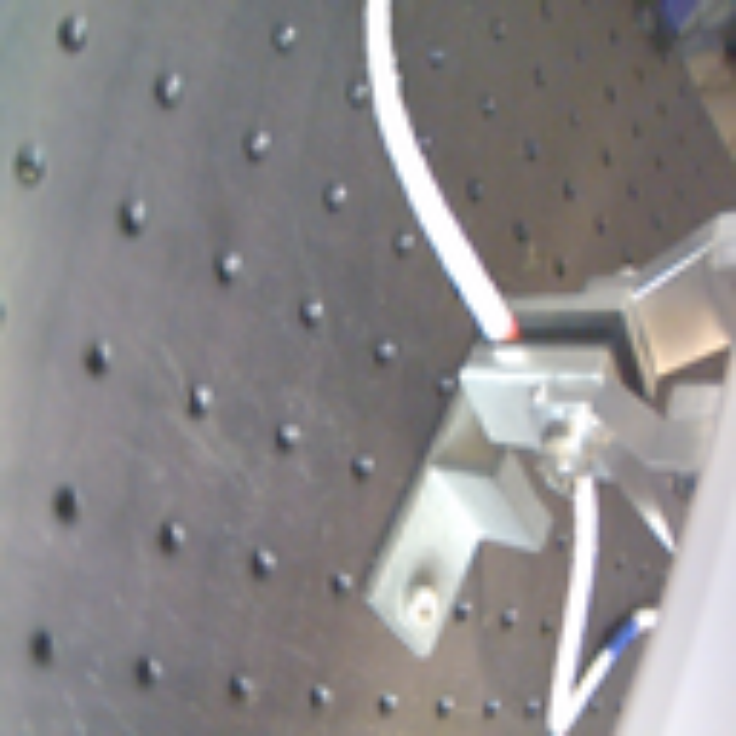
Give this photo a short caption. Metal bracket and white cable on a perforated table
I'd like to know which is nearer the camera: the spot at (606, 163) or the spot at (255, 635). Should be the spot at (255, 635).
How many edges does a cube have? A cube has 12 edges.
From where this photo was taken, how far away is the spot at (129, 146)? Around 0.133 m.
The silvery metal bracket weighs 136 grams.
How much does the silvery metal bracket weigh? The silvery metal bracket weighs 136 grams.
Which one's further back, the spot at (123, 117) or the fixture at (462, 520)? Probably the fixture at (462, 520).
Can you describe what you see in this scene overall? I see a dark metal surface covered with a regular grid of holes. On the right, silvery metal brackets are joined together, with white cable or tubing running to and from them. A pale, blurry object fills the lower right corner.
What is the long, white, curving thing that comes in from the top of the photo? It looks like a white cable or tube.
